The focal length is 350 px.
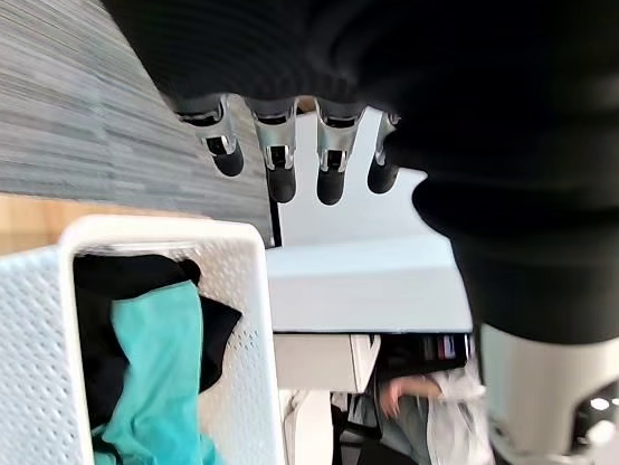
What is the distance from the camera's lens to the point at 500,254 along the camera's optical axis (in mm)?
60

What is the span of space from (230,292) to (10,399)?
0.235 meters

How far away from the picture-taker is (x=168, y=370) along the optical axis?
0.340 m

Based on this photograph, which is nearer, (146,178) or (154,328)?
(154,328)

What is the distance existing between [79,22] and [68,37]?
0.200 feet

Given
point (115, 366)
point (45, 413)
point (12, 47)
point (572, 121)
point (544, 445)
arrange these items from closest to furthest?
point (572, 121), point (544, 445), point (45, 413), point (115, 366), point (12, 47)

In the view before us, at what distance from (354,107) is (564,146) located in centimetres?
5.4

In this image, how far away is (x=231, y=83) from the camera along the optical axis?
0.078 meters

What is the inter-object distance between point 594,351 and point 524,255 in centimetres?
2.3

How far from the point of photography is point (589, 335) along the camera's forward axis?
0.058 meters

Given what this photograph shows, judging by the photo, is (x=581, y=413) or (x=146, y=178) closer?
(x=581, y=413)

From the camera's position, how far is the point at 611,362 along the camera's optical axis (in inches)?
2.33

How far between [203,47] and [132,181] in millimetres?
1017

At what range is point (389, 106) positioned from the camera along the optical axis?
0.206ft

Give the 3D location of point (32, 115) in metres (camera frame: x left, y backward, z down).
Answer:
(0.570, -0.753, -0.239)

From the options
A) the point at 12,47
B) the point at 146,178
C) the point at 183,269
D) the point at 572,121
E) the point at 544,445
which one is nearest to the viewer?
the point at 572,121

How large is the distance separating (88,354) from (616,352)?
339 mm

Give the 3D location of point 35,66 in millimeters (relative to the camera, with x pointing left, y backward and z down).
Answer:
(574, -768, -346)

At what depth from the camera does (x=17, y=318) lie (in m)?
0.227

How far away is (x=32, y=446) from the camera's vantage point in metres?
0.223

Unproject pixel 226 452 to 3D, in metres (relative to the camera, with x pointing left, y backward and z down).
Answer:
(0.106, -0.429, 0.279)

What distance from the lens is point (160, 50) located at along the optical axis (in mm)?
73

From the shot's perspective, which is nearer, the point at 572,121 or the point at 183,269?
the point at 572,121
